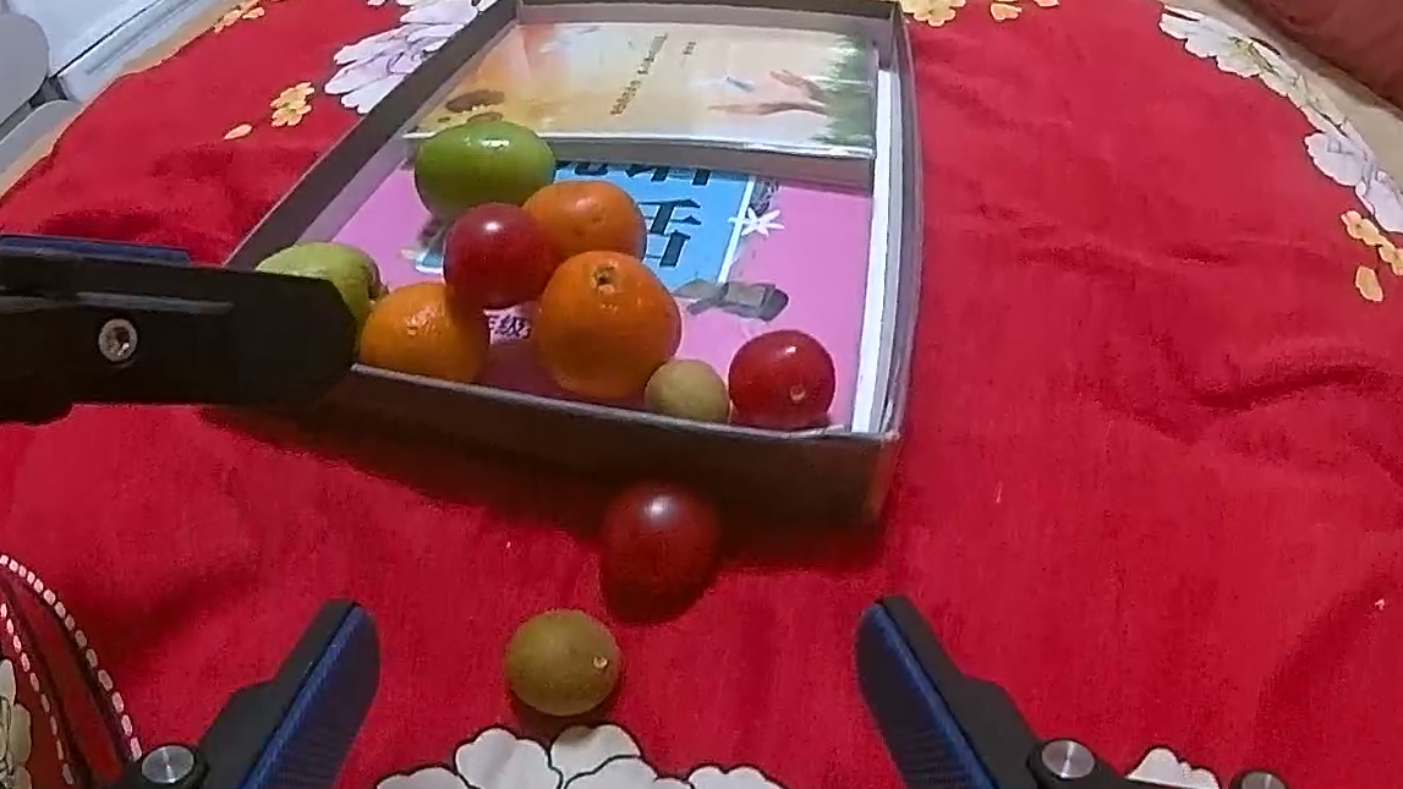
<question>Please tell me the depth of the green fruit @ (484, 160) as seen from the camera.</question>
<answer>0.258 meters.</answer>
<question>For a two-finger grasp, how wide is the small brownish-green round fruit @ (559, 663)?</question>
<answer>0.026 meters.</answer>
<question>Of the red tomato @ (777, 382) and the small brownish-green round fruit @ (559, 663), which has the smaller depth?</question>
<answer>The small brownish-green round fruit.</answer>
